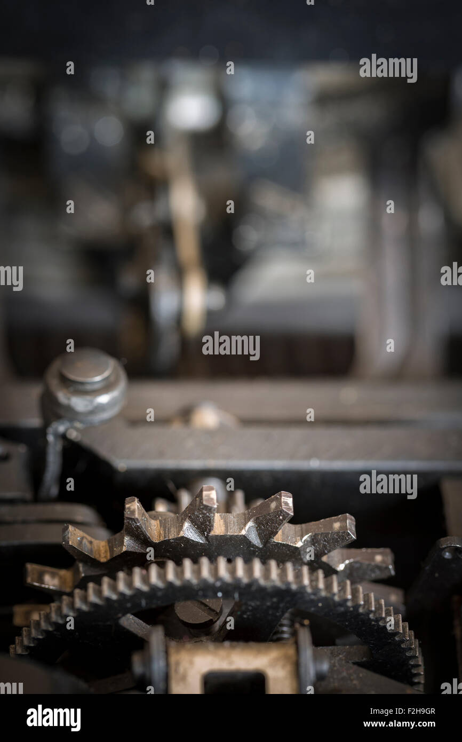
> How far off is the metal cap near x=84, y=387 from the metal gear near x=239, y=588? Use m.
0.03
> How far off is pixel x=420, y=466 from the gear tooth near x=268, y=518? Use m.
0.03
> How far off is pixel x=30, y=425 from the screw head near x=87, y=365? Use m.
0.02
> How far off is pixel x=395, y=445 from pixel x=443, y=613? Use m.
0.02
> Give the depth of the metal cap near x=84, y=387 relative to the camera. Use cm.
15
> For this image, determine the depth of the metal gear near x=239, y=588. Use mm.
132
